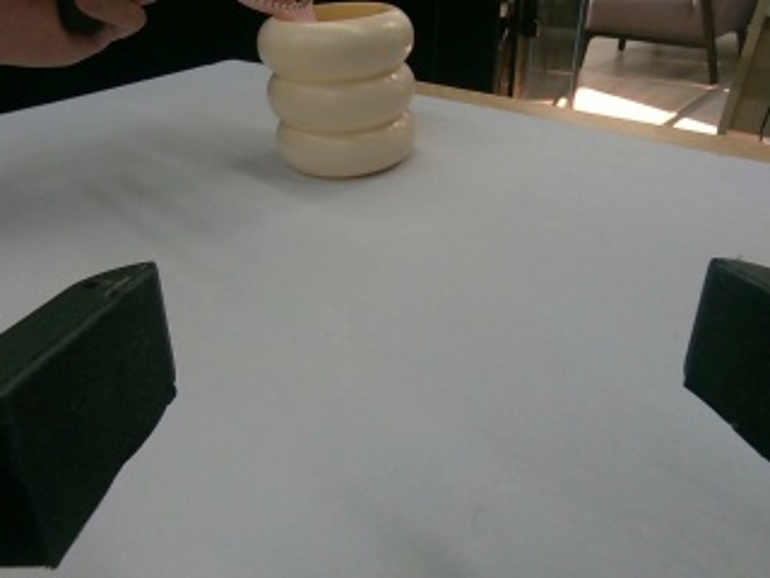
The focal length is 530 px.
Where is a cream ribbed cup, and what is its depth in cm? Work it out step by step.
Pixel: (342, 90)
Opposite edges: (267, 93), (411, 87)
Apparent size = sqrt((411 - 267)^2 + (93 - 87)^2) = 144 px
Physical size: about 9.7 cm
Distance from the camera = focal length * physical size / apparent size = 530 * 9.7 / 144 = 35.7 cm
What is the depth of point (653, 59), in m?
3.329
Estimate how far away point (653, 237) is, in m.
0.282
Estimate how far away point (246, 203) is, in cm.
34.4
